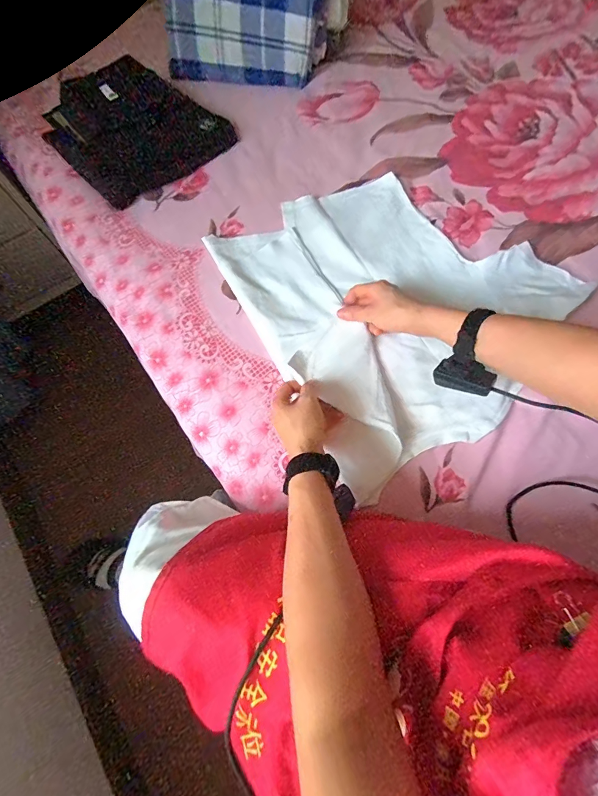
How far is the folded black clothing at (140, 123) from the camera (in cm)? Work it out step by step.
Edges: (79, 76), (182, 179)
True span ~ 27.8 cm
Span in pixels = sqrt((182 - 79)**2 + (179 - 76)**2) = 146 px
Focal length ~ 380 px
Depth = focal length * true span / span in pixels = 380 * 27.8 / 146 = 72.4 cm
